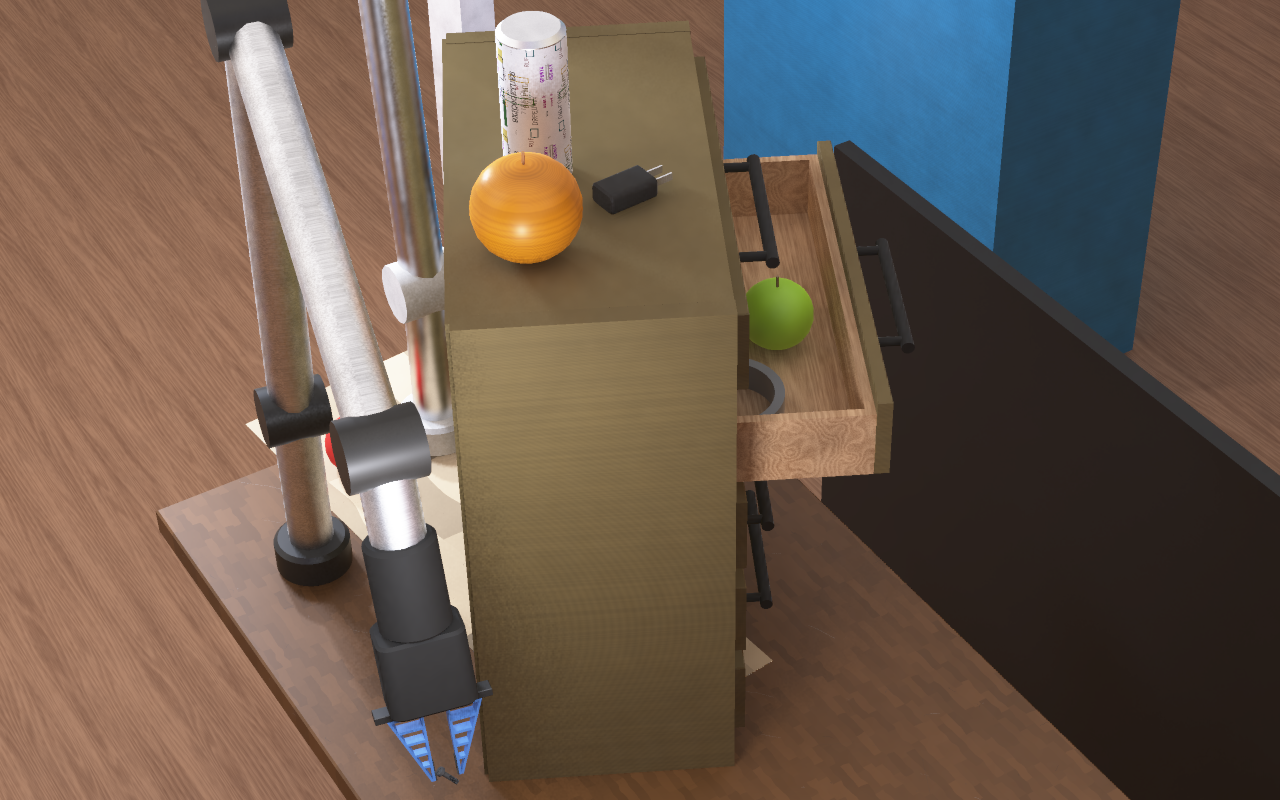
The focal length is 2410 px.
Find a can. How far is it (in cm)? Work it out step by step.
Location: (534, 85)
Opposite edges: (499, 94), (568, 91)
Apparent span = √((568 - 499)² + (94 - 91)²) = 69 px
True span ≈ 5.2 cm
Distance from the camera = focal length × true span / apparent span = 2410 × 5.2 / 69 = 181.6 cm
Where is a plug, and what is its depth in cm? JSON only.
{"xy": [628, 188], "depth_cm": 182.4}
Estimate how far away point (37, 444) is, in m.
3.421
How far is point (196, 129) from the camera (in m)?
4.059
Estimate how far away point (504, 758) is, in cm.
200.2
